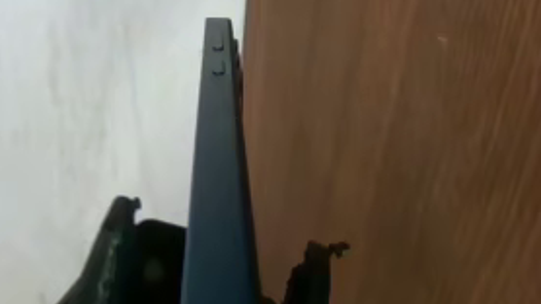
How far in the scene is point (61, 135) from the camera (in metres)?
0.419

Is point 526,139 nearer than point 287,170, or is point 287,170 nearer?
point 526,139

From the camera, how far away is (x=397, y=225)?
398 millimetres

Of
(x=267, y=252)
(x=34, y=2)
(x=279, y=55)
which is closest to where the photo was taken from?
(x=34, y=2)

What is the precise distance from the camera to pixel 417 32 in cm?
35.3

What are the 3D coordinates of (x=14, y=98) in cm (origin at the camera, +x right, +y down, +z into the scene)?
(-16.0, -3.3, 38.6)

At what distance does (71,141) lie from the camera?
1.394 ft

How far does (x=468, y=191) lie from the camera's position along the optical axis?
351 mm

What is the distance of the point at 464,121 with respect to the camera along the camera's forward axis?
0.342 m

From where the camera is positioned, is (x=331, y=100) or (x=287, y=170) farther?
(x=287, y=170)

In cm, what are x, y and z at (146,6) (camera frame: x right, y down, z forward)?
(-8.2, -9.5, 41.7)

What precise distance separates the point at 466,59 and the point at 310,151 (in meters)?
0.146

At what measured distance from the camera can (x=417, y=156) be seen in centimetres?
37.4

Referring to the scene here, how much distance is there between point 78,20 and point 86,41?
0.015 m

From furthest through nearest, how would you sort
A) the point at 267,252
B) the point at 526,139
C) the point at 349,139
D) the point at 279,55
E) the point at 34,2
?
the point at 267,252 > the point at 279,55 > the point at 349,139 > the point at 34,2 > the point at 526,139

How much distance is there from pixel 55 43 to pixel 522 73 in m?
0.266

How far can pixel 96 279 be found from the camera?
6.28 inches

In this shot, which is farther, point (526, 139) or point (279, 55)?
point (279, 55)

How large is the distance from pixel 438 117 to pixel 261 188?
193mm

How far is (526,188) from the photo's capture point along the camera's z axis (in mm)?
322

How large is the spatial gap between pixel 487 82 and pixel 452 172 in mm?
56

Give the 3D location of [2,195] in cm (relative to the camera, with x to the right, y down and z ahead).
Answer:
(-18.0, 2.9, 41.1)

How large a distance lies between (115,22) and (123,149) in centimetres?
9.5
